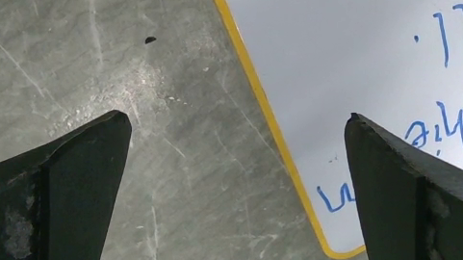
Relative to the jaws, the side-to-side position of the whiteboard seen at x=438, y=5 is 13.0 cm right.
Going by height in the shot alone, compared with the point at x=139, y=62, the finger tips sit lower.
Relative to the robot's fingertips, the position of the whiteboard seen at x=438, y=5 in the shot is higher.
